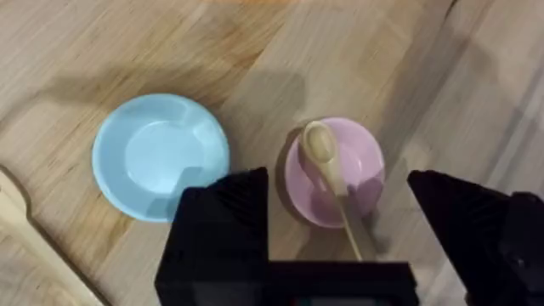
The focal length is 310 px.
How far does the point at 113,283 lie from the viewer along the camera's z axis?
190 millimetres

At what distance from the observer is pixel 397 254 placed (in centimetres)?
24.9

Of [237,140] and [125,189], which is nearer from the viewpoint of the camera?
[125,189]

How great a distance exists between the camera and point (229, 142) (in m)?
0.210

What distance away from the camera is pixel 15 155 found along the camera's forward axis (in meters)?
0.176

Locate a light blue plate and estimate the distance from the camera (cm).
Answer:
[160, 155], 19.3 cm

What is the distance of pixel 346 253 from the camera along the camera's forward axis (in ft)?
0.774

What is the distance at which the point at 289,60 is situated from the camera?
223 millimetres

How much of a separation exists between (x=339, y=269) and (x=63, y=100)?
180 mm

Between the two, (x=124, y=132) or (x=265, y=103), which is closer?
(x=124, y=132)

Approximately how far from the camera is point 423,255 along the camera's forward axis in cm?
25.6

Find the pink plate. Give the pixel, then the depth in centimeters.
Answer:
[367, 161], 23.0 centimeters

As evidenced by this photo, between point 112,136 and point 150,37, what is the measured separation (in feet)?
0.221

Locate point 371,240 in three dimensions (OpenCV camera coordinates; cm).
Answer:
(7.8, 6.5, 23.7)

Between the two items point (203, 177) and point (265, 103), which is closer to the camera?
point (203, 177)

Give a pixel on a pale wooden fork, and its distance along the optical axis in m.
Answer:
[24,227], 0.172 m

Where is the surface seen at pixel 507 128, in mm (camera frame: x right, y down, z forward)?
(218, -25, 283)

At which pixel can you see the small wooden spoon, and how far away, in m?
(322, 147), 0.215 m

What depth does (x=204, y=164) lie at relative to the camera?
198 mm

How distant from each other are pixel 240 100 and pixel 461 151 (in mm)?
198

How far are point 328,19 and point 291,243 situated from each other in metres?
0.168
